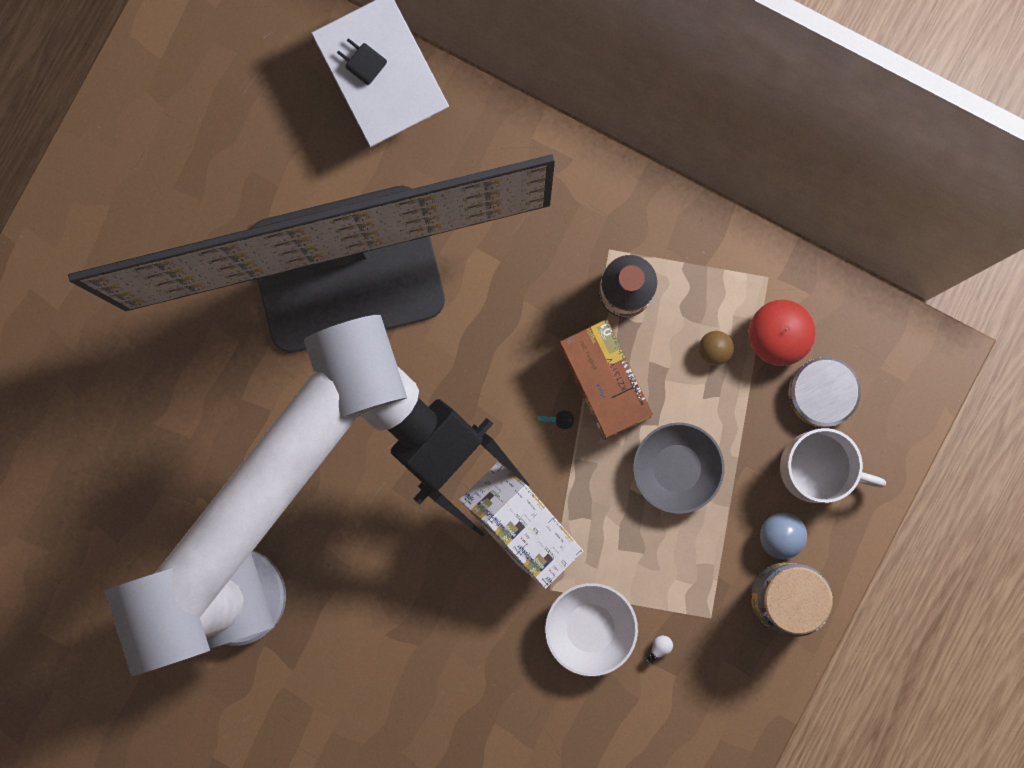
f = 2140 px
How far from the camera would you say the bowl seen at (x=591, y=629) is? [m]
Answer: 2.62 metres
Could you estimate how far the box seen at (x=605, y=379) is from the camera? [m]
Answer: 2.57 metres
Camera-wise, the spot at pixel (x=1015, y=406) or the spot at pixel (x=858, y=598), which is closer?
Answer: The spot at pixel (x=858, y=598)
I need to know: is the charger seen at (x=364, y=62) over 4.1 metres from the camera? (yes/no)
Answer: No
